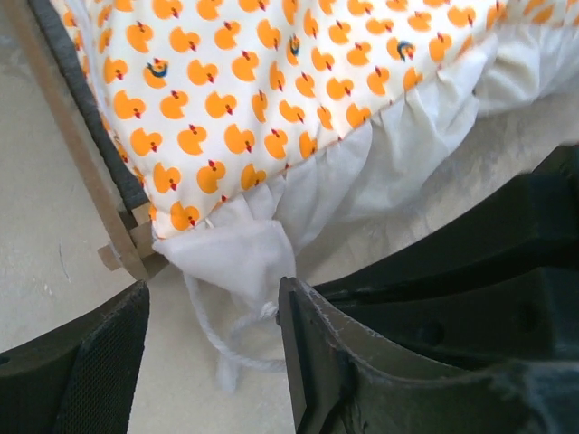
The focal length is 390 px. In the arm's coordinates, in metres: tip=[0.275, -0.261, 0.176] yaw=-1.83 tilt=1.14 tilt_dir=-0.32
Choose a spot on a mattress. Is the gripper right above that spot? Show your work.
Mattress: pixel (287, 110)
Going straight down, the gripper lands at: (198, 310)
Gap right in the image ≈ 0.039 m
Gap up in the image ≈ 0.102 m
Image right, in the arm's axes = (cos(yaw), sin(yaw)) = (cos(-1.83), sin(-1.83)) = (-0.256, -0.967)
Image up, in the arm's axes = (-sin(yaw), cos(yaw)) = (0.967, -0.256)
Move = gap right * image right + gap up * image up = 0.039 * (-0.256, -0.967) + 0.102 * (0.967, -0.256) = (0.089, -0.064) m
Goal = tip + move = (0.275, -0.261) + (0.089, -0.064) = (0.364, -0.325) m
Distance to move = sqrt(0.089^2 + (-0.064)^2) = 0.110 m
Lined up (within 0.02 m)? 0.110 >= 0.02, so no
